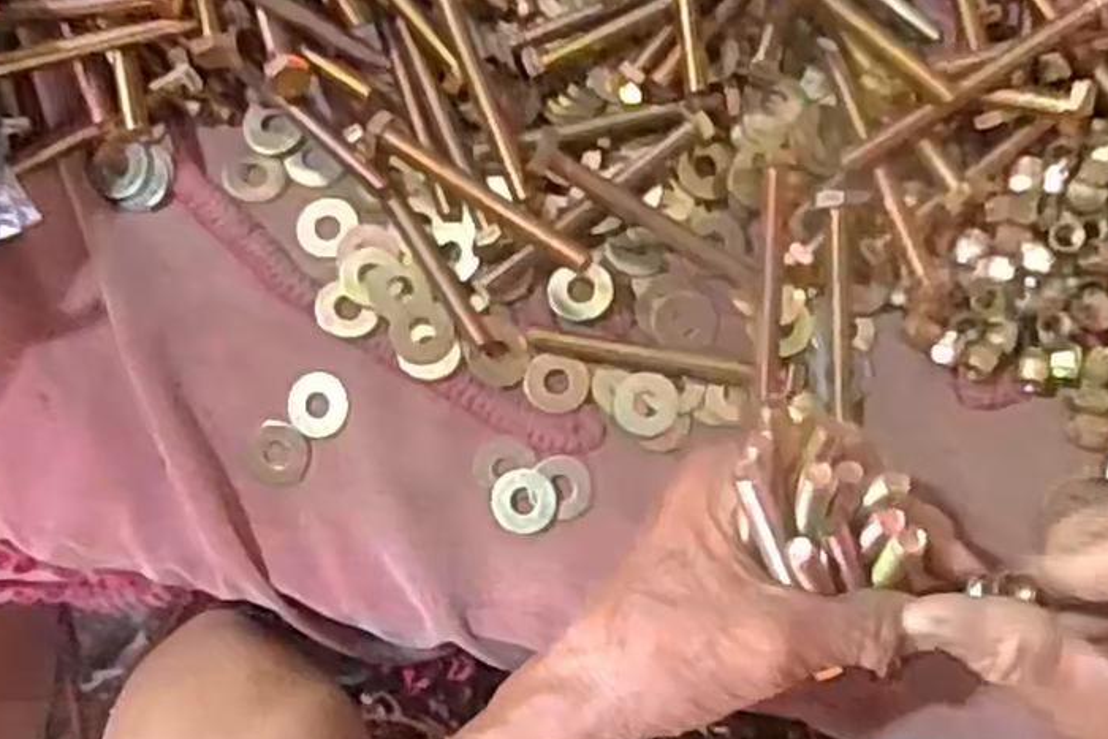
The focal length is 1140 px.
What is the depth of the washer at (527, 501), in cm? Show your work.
Edge pixels: (523, 466), (523, 536)
Physical span ≈ 2.7 cm
Span in the image = 536 − 466 = 70 px
Distance from the camera = focal length × physical span ÷ span in the image = 1140 × 2.7 ÷ 70 = 44.0 cm
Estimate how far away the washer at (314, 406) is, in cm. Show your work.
Edge pixels: (317, 371), (317, 441)
Physical span ≈ 2.7 cm
Span in the image = 441 − 371 = 70 px
Distance from the camera = focal length × physical span ÷ span in the image = 1140 × 2.7 ÷ 70 = 44.0 cm
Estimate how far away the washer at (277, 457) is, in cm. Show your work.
Edge pixels: (281, 421), (281, 487)
Physical span ≈ 2.6 cm
Span in the image = 487 − 421 = 66 px
Distance from the camera = focal length × physical span ÷ span in the image = 1140 × 2.6 ÷ 66 = 44.9 cm
